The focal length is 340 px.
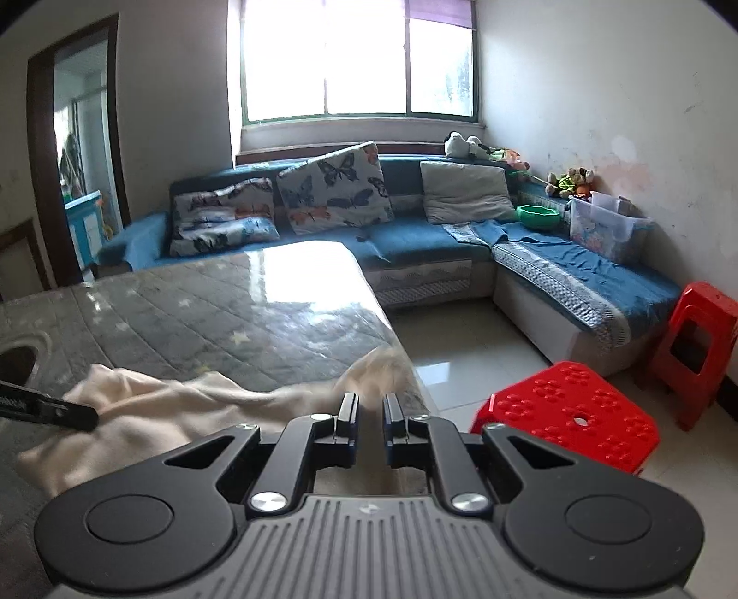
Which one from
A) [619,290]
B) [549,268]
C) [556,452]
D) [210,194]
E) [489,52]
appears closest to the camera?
[556,452]

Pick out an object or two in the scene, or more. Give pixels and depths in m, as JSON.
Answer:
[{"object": "red stools", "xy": [572, 415], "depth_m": 0.479}]

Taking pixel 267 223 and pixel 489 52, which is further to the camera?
pixel 489 52

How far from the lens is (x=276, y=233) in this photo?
1666 millimetres

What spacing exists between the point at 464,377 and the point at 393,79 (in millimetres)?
2430

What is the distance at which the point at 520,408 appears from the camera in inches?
19.96

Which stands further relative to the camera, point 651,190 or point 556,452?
point 651,190

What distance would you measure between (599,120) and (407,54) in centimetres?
166.8

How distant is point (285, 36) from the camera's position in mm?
1940

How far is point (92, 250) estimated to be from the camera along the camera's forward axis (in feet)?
8.248

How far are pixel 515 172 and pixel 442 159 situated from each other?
0.521 m

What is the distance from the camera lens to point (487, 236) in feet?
5.364

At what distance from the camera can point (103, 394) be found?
22.1 centimetres

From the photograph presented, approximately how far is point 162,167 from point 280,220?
2.872ft

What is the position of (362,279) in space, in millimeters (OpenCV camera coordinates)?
(-8, -55, 466)

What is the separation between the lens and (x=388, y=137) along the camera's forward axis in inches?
95.53

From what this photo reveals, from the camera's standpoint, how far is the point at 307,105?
230.9cm

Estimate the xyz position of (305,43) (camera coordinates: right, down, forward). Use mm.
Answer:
(-497, -2177, 2015)
